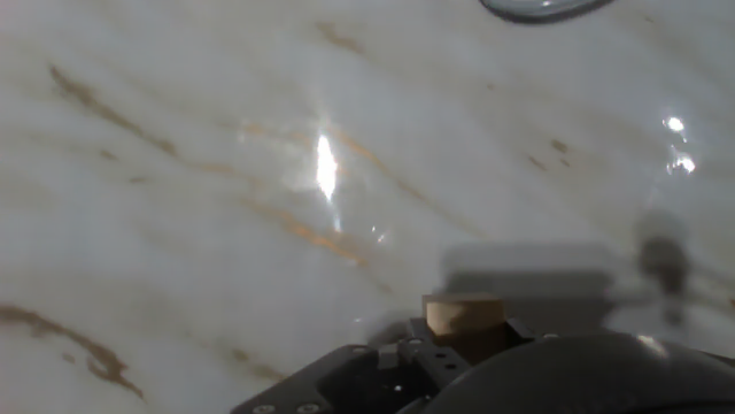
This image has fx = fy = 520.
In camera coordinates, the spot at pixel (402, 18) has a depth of 0.318 m.
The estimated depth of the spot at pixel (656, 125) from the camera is 0.313 m.
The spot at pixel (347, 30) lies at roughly 0.318 m from the camera.
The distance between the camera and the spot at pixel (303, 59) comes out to 0.318 m.
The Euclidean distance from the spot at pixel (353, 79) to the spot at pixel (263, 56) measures 0.056 m.
